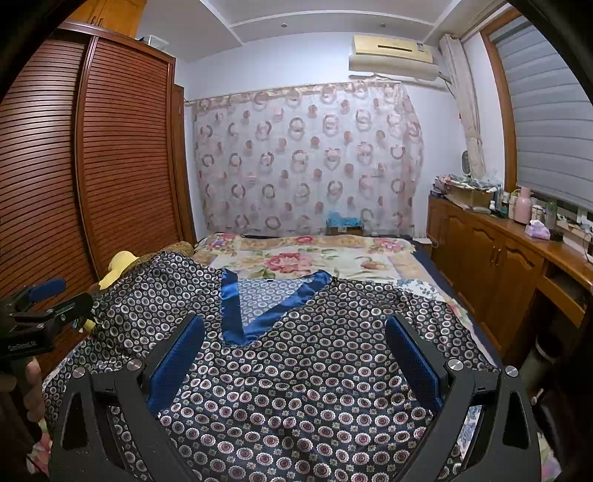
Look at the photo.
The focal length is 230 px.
### From the camera, how far is the cardboard box at (x=469, y=197)?
1.30 meters or so.

### Where in the image do you see the bed, and how far from the camera (in metres)?
(x=315, y=260), 1.27 meters

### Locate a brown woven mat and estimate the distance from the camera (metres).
I can't find the brown woven mat in this picture.

